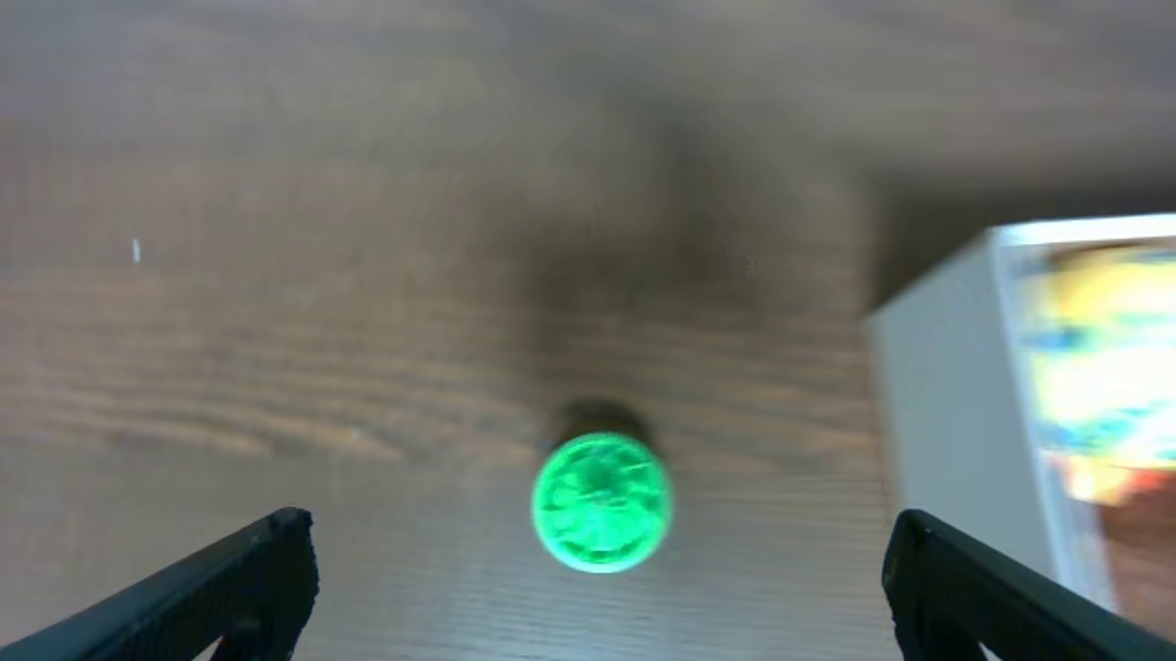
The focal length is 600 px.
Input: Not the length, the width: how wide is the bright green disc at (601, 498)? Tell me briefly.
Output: Roughly 2.1 inches.
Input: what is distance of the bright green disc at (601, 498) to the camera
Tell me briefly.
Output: 8.9 inches from the camera.
